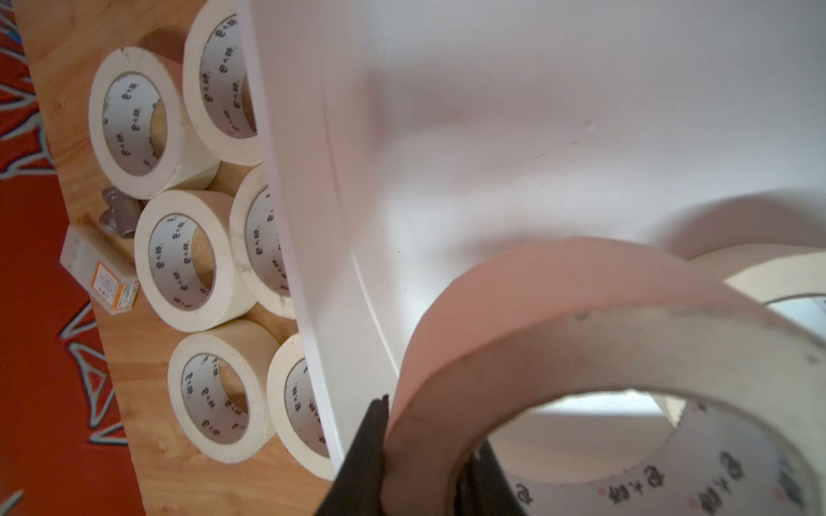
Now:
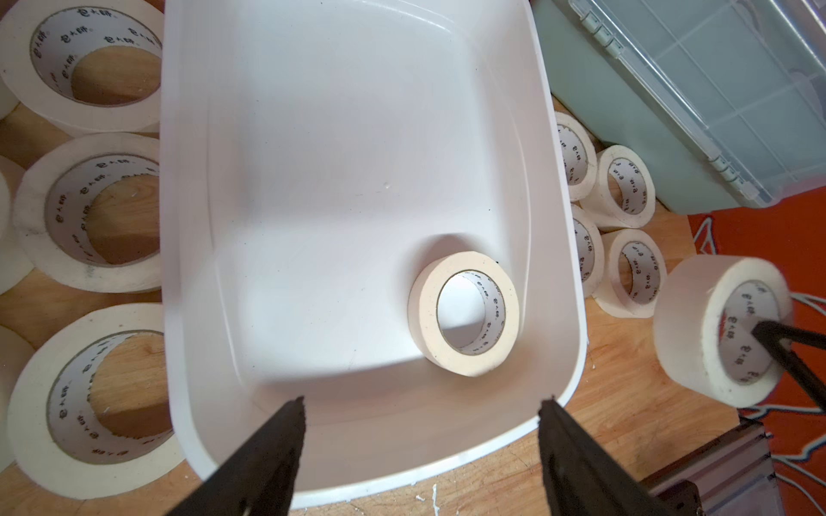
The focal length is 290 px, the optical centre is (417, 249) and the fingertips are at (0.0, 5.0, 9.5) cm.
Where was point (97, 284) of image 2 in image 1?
[288, 312]
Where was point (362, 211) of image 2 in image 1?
[545, 180]
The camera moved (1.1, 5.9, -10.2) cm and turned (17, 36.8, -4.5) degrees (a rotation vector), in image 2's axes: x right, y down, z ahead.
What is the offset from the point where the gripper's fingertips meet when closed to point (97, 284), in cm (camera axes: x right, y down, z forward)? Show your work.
In image 1: (288, 312)
Lens distortion: small
Corrected for the turn = (288, 312) rotated by (-17, -36.8, 4.5) degrees = (-213, 502)
Shift in x = -213 - 97 = -310 px
Pixels from centre = -213 - 417 = -630 px
Depth = (focal length * move right - pixels from centre * move ahead) / shift = (290 * 1.1 - (-630) * (-10.2)) / (-310) = (319 - 6426) / (-310) = -6107 / (-310) = 19.7 cm
Right of the camera ~ -21.9 cm
Down from the camera ~ 2.2 cm
From the fingertips = (right, down, depth) - fingertips = (-21.9, 2.2, 19.7) - (0.0, 5.0, 9.5) = (-21.9, -2.8, 10.2) cm
Would closing now pinch that exact spot? no
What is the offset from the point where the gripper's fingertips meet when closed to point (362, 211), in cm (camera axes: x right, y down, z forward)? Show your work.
In image 1: (545, 180)
Lens distortion: small
Corrected for the turn = (545, 180) rotated by (-17, -36.8, 4.5) degrees = (350, 274)
Shift in y = 274 - 211 = 63 px
Pixels from centre = 274 - 249 = 25 px
Depth = (focal length * move down - pixels from centre * move ahead) / shift = (290 * 5.9 - 25 * (-10.2)) / 63 = (1711 - (-255)) / 63 = 1966 / 63 = 31.2 cm
Right of the camera ~ -5.8 cm
Down from the camera ~ -3.9 cm
From the fingertips = (right, down, depth) - fingertips = (-5.8, -3.9, 31.2) - (0.0, 5.0, 9.5) = (-5.8, -8.9, 21.7) cm
Would closing now pinch that exact spot? no
